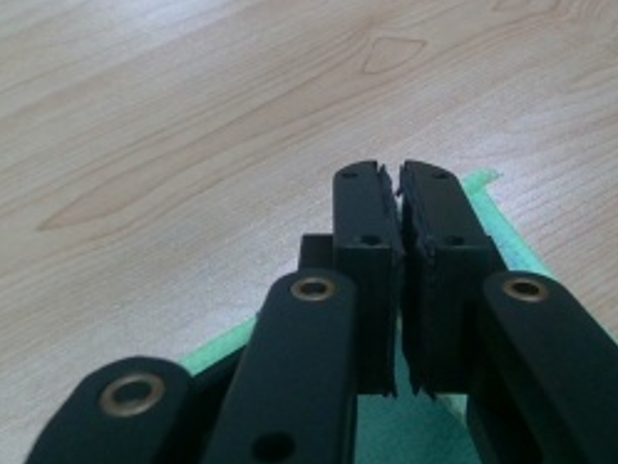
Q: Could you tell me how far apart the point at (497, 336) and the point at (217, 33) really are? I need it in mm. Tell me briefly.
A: The distance separating the point at (497, 336) and the point at (217, 33) is roughly 179 millimetres.
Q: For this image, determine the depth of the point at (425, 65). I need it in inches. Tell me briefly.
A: The point at (425, 65) sits 8.1 inches from the camera.
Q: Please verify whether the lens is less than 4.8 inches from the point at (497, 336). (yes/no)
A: Yes
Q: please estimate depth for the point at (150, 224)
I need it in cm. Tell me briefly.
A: The point at (150, 224) has a depth from the camera of 17.8 centimetres.
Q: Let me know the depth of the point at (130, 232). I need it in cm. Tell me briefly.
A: The point at (130, 232) appears at a camera distance of 17.7 centimetres.
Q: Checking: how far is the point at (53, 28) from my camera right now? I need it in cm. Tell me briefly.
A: The point at (53, 28) is at a depth of 21.0 centimetres.
